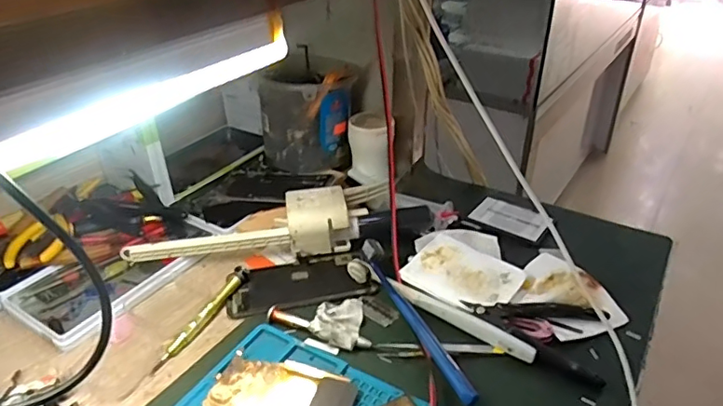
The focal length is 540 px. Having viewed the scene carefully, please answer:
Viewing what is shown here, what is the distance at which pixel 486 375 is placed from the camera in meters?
0.418

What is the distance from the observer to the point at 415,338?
446 millimetres

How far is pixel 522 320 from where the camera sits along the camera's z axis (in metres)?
0.461

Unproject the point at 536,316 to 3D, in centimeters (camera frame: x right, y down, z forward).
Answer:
(15.0, 9.7, 46.7)

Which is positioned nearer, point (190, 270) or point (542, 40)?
point (190, 270)

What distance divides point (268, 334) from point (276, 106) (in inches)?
11.50

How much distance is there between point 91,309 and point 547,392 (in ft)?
1.309

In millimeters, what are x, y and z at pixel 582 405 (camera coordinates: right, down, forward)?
(164, 150, 403)

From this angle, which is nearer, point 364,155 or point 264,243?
point 264,243

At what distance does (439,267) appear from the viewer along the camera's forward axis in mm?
523

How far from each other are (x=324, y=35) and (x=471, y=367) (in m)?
0.450

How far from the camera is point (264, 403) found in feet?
1.305

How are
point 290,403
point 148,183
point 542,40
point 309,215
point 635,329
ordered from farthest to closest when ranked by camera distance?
point 542,40 > point 148,183 > point 309,215 > point 635,329 > point 290,403

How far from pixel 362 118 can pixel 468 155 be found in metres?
0.132

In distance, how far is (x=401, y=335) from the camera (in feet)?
1.498

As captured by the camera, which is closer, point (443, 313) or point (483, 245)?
point (443, 313)

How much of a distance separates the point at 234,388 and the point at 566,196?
2.482 meters

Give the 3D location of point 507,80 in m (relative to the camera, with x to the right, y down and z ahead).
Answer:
(0.324, -0.272, 1.208)

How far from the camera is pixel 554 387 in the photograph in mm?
413

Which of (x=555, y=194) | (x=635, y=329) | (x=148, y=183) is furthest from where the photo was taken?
(x=555, y=194)

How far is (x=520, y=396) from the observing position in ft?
1.336

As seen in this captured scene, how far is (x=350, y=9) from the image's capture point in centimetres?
67.7

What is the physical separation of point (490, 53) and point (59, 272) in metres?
0.973
